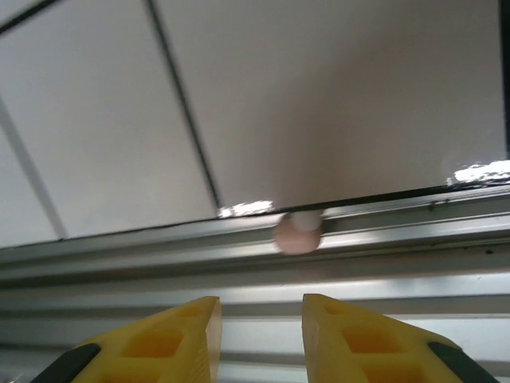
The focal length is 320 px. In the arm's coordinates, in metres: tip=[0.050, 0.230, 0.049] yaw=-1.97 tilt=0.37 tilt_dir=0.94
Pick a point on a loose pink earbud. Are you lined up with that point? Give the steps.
Loose pink earbud: at (299, 233)
Where the gripper would land: (296, 243)
Gap right in the image ≈ 0.001 m
Gap up in the image ≈ 0.005 m
Image right, in the arm's axes = (cos(yaw), sin(yaw)) = (cos(-1.97), sin(-1.97)) = (-0.389, -0.921)
Image up, in the arm's axes = (-sin(yaw), cos(yaw)) = (0.921, -0.389)
Move = gap right * image right + gap up * image up = 0.001 * (-0.389, -0.921) + 0.005 * (0.921, -0.389) = (0.004, -0.003) m
New position = tip + move = (0.050, 0.230) + (0.004, -0.003) = (0.054, 0.227) m
Length of the move = sqrt(0.004^2 + (-0.003)^2) = 0.005 m
Lined up (within 0.02 m)? 0.005 < 0.02, so yes
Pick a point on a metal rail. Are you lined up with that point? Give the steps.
Metal rail: at (120, 264)
Where the gripper would land: (296, 243)
Gap right in the image ≈ -0.105 m
Gap up in the image ≈ -0.037 m
Image right, in the arm's axes = (cos(yaw), sin(yaw)) = (cos(-1.97), sin(-1.97)) = (-0.389, -0.921)
Image up, in the arm's axes = (-sin(yaw), cos(yaw)) = (0.921, -0.389)
Move = gap right * image right + gap up * image up = -0.105 * (-0.389, -0.921) + (-0.037) * (0.921, -0.389) = (0.007, 0.111) m
New position = tip + move = (0.050, 0.230) + (0.007, 0.111) = (0.057, 0.341) m
Length of the move = sqrt(0.007^2 + 0.111^2) = 0.111 m
Lined up (within 0.02 m)? 0.111 >= 0.02, so no
